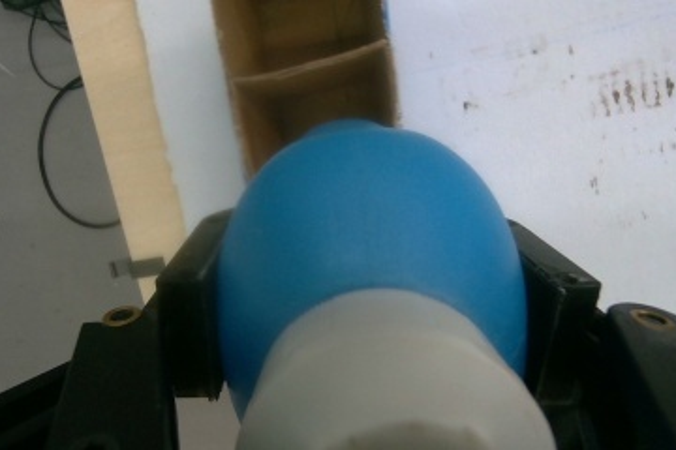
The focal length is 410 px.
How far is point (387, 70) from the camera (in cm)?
23.8
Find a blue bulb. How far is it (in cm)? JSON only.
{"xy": [327, 250], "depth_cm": 6.8}
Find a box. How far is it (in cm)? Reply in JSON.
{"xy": [305, 47], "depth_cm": 38.7}
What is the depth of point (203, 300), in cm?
7.5
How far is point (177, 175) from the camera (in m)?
0.43
